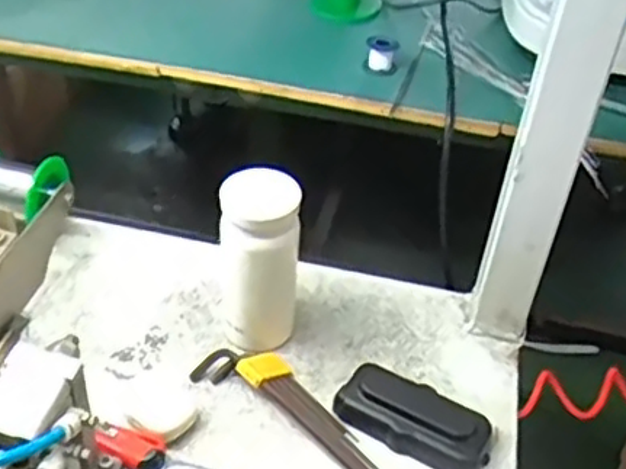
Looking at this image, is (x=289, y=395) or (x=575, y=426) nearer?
(x=289, y=395)

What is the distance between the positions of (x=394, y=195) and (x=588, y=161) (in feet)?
2.25

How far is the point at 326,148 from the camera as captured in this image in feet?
4.53

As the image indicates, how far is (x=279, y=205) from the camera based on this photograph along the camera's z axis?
55.8 centimetres

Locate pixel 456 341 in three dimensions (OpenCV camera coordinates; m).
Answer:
(0.114, 0.085, 0.651)

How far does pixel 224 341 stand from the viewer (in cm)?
62.7

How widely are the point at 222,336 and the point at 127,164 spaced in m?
1.33

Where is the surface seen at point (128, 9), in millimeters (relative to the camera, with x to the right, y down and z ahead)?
(-176, -215, 768)

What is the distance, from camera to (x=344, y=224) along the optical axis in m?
1.53

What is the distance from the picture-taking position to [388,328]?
0.65 meters

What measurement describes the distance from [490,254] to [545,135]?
12.1cm

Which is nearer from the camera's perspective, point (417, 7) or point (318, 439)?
point (318, 439)

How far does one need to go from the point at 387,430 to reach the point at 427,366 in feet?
0.27

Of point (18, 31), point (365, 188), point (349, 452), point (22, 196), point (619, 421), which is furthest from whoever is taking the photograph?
point (365, 188)

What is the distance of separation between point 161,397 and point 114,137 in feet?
4.55

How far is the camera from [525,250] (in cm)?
60.5

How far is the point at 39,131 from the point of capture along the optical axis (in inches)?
70.36

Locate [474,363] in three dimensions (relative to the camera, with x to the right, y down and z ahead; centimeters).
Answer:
(12.3, 9.9, 63.1)

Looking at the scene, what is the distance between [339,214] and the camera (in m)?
1.51

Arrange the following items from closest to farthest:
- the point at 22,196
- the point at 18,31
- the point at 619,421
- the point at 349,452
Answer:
the point at 349,452 < the point at 22,196 < the point at 18,31 < the point at 619,421

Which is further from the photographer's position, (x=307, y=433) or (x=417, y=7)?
(x=417, y=7)

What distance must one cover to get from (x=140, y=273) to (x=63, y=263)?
6.7 cm

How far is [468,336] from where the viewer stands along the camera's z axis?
654 mm
